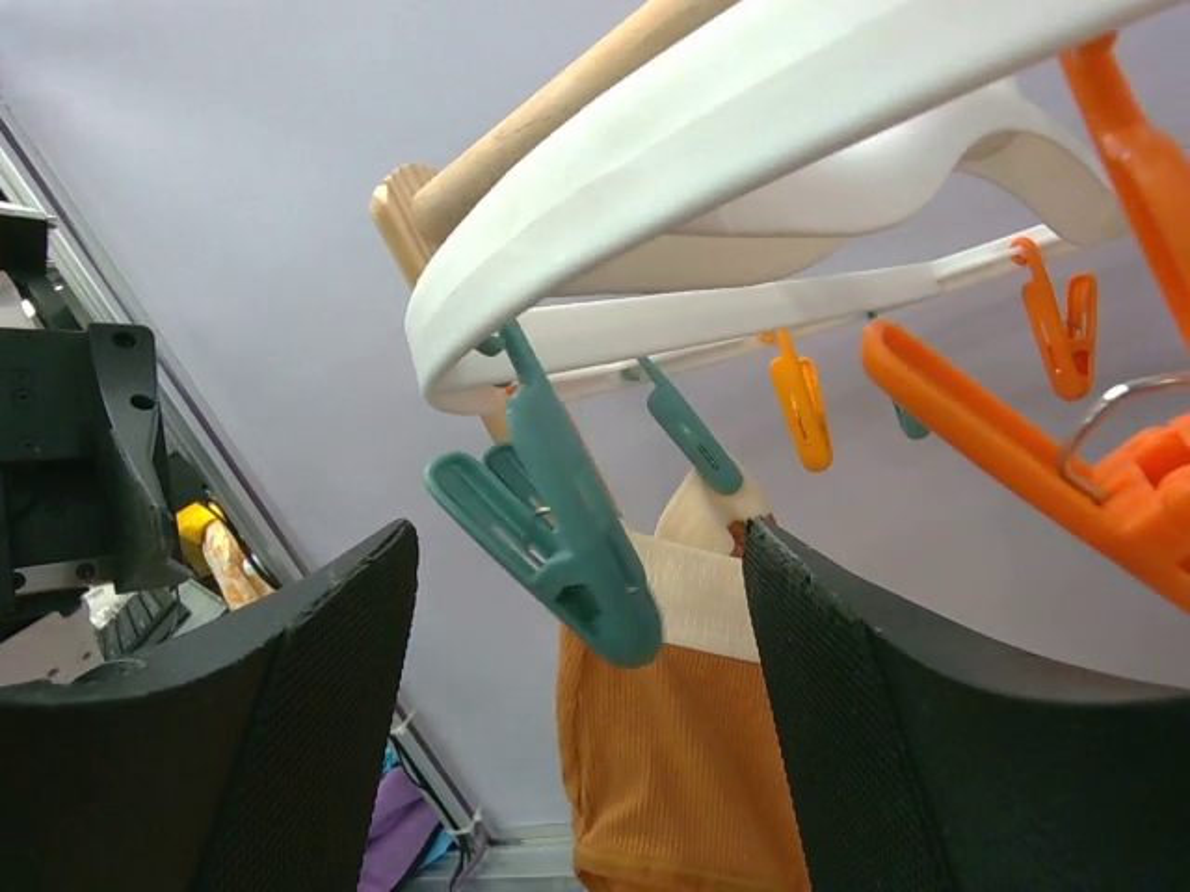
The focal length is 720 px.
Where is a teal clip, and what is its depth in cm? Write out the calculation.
Position in the image: (666, 404)
Opposite edges: (653, 388), (737, 492)
Span in pixels = √((737 - 653)² + (492 - 388)²) = 134 px
Physical span ≈ 5.9 cm
Distance = focal length · physical span / span in pixels = 720 · 5.9 / 134 = 31.7 cm
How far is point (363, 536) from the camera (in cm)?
67.9
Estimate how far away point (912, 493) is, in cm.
46.2
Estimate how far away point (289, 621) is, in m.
0.090
